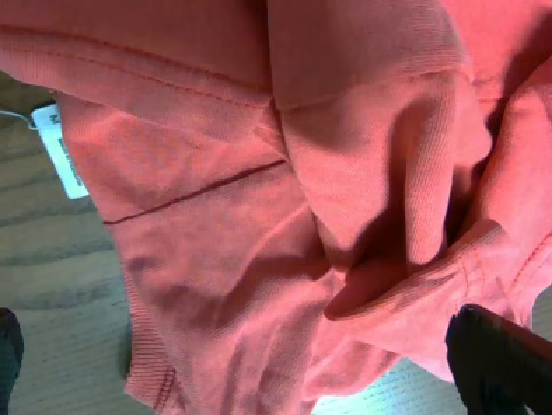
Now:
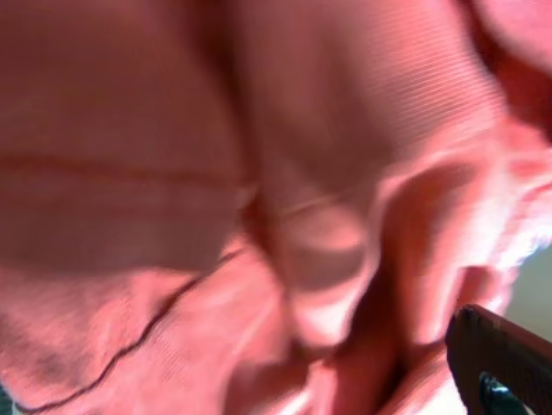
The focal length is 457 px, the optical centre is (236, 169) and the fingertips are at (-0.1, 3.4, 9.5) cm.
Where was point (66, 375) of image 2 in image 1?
[137, 200]
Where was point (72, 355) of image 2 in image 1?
[143, 189]
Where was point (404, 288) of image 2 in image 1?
[404, 213]
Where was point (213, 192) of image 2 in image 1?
[241, 91]
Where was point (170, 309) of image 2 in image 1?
[218, 187]
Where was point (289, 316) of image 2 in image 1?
[314, 223]
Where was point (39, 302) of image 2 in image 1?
[130, 152]
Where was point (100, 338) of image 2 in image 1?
[161, 184]
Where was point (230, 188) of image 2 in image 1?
[254, 91]
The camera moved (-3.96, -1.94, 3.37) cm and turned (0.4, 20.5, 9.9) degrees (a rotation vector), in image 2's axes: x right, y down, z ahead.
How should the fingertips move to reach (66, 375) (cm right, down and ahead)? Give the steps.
In image 1: (137, 200)
Lens distortion: small
With the camera's turn undone = (137, 200) rotated by (-0.4, -20.5, -9.9) degrees = (-48, 243)
Disparity in y = 243 − 375 = -132 px
Pixels from centre = 243 − 169 = 74 px
Depth = (focal length × move down − pixels from centre × move ahead) ÷ disparity = (457 × (-1.94) − 74 × 3.37) ÷ (-132) = (-886.58 − 249.38) ÷ (-132) = -1135.96 ÷ (-132) = 8.6 cm
Right of the camera = (x − centre x) × depth ÷ focal length = (66 − 236) × 8.6 ÷ 457 = -3.2 cm
Down from the camera = (y − centre y) × depth ÷ focal length = (375 − 169) × 8.6 ÷ 457 = 3.9 cm
From the fingertips = (right, down, depth) − fingertips = (-3.2, 3.9, 8.6) − (-0.1, 3.4, 9.5) = (-3.1, 0.5, -0.9) cm
If I closed now, would that point be between the fingertips? maybe
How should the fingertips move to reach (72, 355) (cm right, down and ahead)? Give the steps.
In image 1: (143, 189)
Lens distortion: small
With the camera's turn undone = (143, 189) rotated by (-0.4, -20.5, -9.9) degrees = (-42, 229)
Disparity in y = 229 − 355 = -126 px
Pixels from centre = 229 − 169 = 60 px
Depth = (focal length × move down − pixels from centre × move ahead) ÷ disparity = (457 × (-1.94) − 60 × 3.37) ÷ (-126) = (-886.58 − 202.2) ÷ (-126) = -1088.78 ÷ (-126) = 8.6 cm
Right of the camera = (x − centre x) × depth ÷ focal length = (72 − 236) × 8.6 ÷ 457 = -3.1 cm
Down from the camera = (y − centre y) × depth ÷ focal length = (355 − 169) × 8.6 ÷ 457 = 3.5 cm
From the fingertips = (right, down, depth) − fingertips = (-3.1, 3.5, 8.6) − (-0.1, 3.4, 9.5) = (-3.0, 0.1, -0.9) cm
If I closed now, would that point be between the fingertips? maybe
